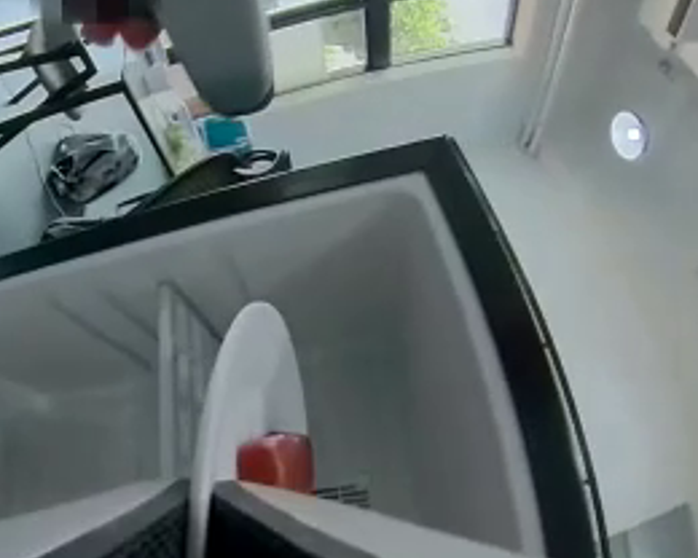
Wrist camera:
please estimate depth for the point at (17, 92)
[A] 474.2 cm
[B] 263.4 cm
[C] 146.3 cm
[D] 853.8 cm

[C]

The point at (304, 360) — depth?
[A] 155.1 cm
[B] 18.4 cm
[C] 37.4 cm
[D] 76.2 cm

[C]

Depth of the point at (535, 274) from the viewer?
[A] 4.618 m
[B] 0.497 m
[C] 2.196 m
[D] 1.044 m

[A]

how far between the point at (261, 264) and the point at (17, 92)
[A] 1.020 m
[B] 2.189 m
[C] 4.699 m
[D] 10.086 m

[B]

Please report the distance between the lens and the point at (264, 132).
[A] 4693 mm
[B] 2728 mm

[A]

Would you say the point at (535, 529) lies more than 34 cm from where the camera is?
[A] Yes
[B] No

[B]

